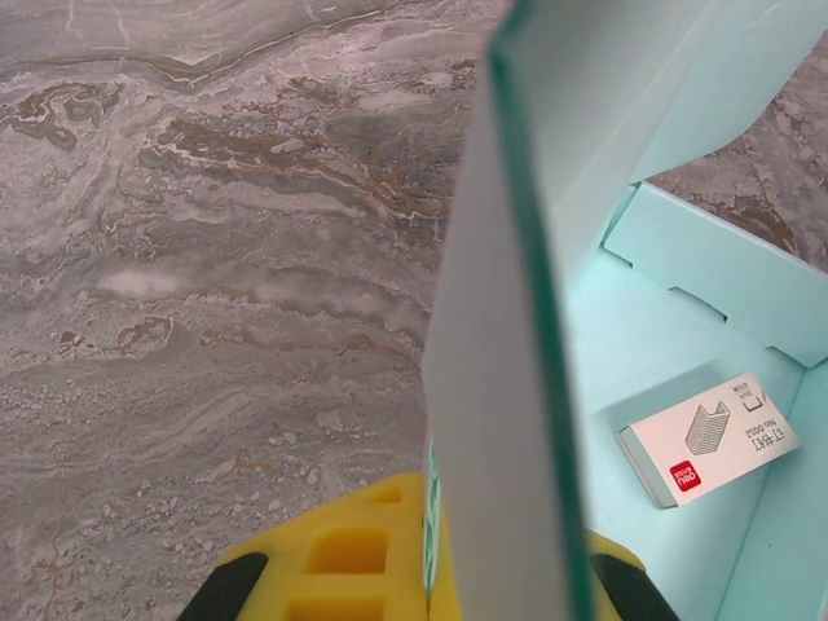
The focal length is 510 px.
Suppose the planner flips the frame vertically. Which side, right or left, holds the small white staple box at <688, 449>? Right
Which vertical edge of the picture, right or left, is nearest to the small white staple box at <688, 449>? Right
